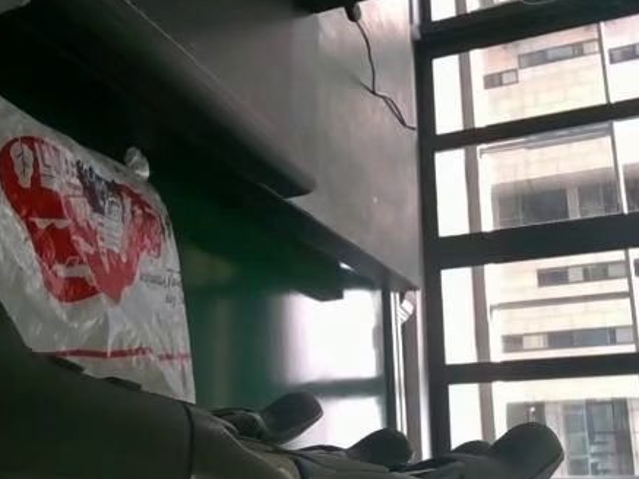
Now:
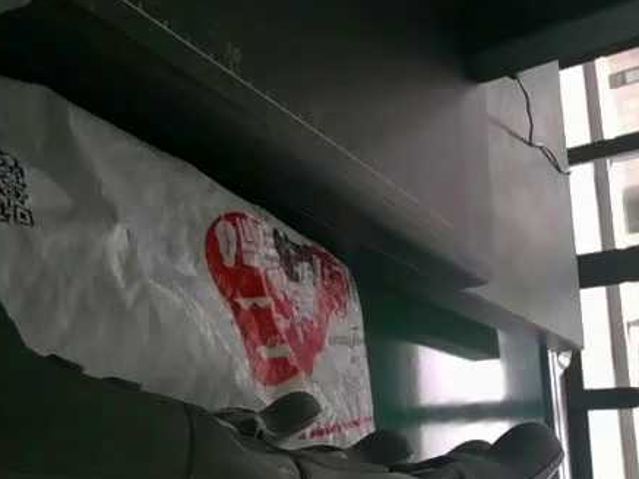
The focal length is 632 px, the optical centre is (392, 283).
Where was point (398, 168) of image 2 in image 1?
[213, 58]
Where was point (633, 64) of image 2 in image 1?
[509, 67]
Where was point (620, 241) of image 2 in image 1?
[486, 228]
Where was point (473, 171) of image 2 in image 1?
[300, 89]
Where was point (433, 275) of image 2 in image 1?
[256, 179]
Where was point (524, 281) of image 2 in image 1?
[362, 217]
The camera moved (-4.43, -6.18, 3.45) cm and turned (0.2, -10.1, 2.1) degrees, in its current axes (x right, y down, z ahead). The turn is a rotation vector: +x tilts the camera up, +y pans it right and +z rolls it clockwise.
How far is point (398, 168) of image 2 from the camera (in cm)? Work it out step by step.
In image 1: (213, 58)
Lens distortion: small
Corrected for the turn = (213, 58) rotated by (-0.2, 10.1, -2.1) degrees = (321, 73)
Disparity in y = 73 - 168 = -95 px
Pixels from centre = 73 - 283 = -210 px
Depth = (focal length * move down - pixels from centre * move ahead) / disparity = (632 * (-6.18) - (-210) * 3.45) / (-95) = (-3905.76 - (-724.5)) / (-95) = -3181.26 / (-95) = 33.5 cm
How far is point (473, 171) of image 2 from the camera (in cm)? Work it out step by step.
In image 1: (300, 89)
Lens distortion: small
Corrected for the turn = (300, 89) rotated by (-0.2, 10.1, -2.1) degrees = (405, 95)
Disparity in y = 95 - 171 = -76 px
Pixels from centre = 95 - 283 = -188 px
Depth = (focal length * move down - pixels from centre * move ahead) / disparity = (632 * (-6.18) - (-188) * 3.45) / (-76) = (-3905.76 - (-648.6)) / (-76) = -3257.16 / (-76) = 42.9 cm
